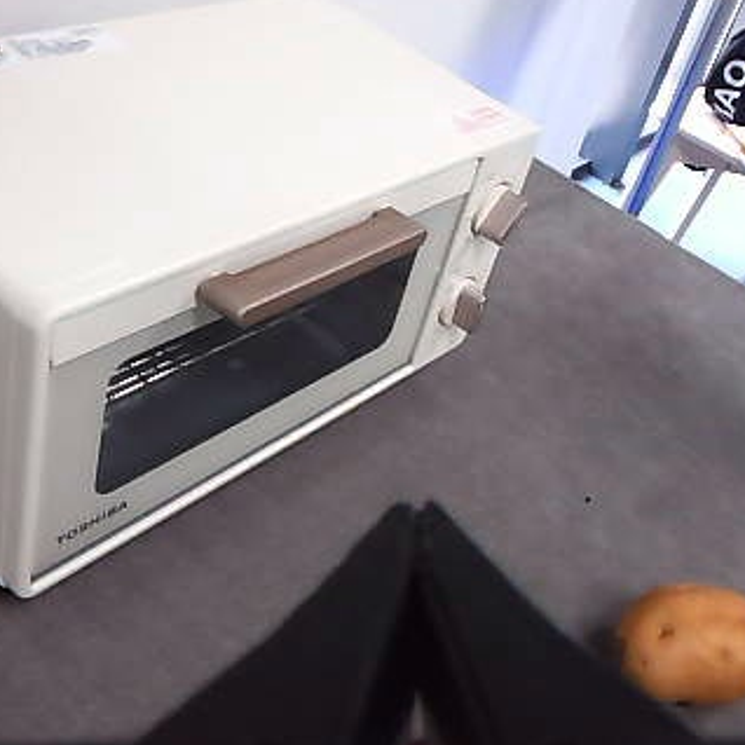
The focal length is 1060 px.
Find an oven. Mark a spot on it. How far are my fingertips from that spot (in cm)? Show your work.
Where the fingertips would meet: pixel (422, 580), depth ≈ 12.3 cm
Oven: pixel (153, 263), depth ≈ 44.4 cm
Forward = object depth - fingertip depth = 44.4 - 12.3 = 32.1 cm
Right of the fingertips ≈ -11.0 cm
Down from the fingertips ≈ -5.5 cm
Distance = sqrt(forward^2 + right^2 + down^2) = sqrt(32.1^2 + (-11.0)^2 + (-5.5)^2) = 34.4 cm
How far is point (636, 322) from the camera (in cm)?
88.5
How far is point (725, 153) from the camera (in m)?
2.016
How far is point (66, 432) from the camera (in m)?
0.457
